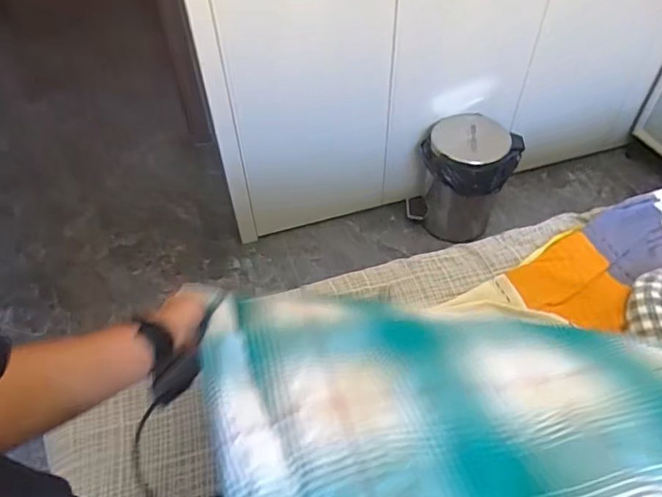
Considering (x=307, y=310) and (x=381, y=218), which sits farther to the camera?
(x=381, y=218)

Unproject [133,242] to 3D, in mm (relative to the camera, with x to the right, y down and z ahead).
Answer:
(-604, -19, 1560)

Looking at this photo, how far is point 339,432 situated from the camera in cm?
38.3

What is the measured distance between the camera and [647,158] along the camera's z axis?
1672mm

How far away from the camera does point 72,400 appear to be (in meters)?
0.465

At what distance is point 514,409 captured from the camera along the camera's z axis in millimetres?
415

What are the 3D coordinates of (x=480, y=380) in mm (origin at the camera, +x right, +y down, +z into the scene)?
(130, 114, 443)

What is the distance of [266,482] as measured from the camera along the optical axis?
14.31 inches

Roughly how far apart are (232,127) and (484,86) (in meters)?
0.725

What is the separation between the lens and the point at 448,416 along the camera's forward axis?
39.8cm

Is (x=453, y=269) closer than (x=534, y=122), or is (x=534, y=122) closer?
(x=453, y=269)

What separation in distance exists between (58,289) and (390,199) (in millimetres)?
1031

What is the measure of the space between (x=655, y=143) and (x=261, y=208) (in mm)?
1274

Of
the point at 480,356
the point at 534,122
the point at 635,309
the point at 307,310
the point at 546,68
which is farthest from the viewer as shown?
the point at 534,122

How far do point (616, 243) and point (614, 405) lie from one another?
0.609 metres

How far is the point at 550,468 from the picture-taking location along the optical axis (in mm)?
352

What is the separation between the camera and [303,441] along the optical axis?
380 millimetres

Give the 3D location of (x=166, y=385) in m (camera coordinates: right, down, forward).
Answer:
(-0.177, 0.147, 0.548)

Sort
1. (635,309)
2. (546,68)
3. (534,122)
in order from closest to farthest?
(635,309) < (546,68) < (534,122)

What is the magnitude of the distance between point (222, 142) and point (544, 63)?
93.6 centimetres

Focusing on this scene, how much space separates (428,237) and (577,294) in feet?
2.317

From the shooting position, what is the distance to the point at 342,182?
158.6cm

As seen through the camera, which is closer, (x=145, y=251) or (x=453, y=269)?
(x=453, y=269)
